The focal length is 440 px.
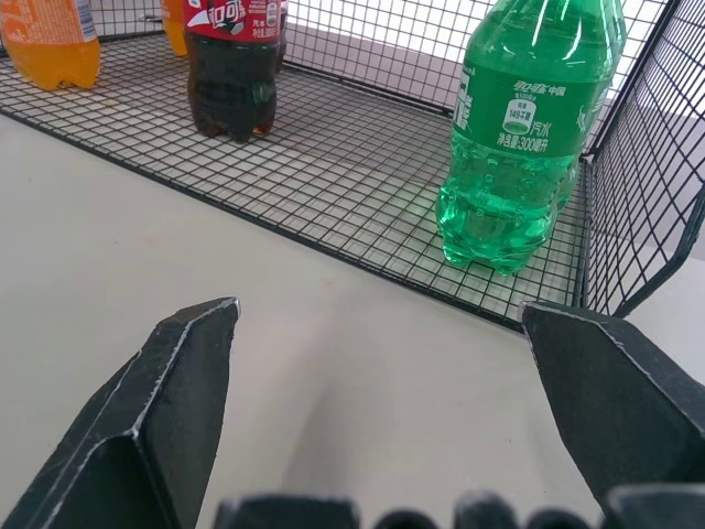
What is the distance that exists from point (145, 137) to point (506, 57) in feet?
0.75

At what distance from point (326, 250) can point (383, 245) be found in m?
0.03

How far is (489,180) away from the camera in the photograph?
0.20m

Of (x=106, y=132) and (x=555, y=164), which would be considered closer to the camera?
(x=555, y=164)

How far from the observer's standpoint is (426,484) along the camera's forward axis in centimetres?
13.7

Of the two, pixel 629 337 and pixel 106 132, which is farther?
pixel 106 132

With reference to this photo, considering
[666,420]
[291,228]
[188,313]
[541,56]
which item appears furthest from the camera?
[291,228]

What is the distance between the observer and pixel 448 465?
0.467ft

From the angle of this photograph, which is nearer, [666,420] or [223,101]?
[666,420]

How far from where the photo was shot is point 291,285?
0.20m

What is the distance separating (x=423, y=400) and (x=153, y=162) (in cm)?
21.2

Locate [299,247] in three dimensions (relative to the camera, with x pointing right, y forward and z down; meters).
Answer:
(-0.024, 0.225, -0.009)

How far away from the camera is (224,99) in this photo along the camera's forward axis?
11.29 inches

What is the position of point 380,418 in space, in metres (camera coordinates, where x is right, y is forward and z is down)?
(0.012, 0.153, 0.053)

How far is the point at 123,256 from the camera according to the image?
0.657 feet

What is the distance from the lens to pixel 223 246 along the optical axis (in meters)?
0.22

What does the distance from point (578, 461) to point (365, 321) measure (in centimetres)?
11.4

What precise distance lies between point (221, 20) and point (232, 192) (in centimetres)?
10.2

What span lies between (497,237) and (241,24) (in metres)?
0.19

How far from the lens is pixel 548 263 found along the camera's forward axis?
24.8cm

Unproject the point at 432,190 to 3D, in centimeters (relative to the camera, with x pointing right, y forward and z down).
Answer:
(5.7, 29.3, -5.0)

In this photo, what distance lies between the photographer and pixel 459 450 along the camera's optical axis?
0.15 meters

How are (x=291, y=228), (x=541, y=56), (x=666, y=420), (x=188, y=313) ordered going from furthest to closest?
(x=291, y=228) → (x=541, y=56) → (x=188, y=313) → (x=666, y=420)
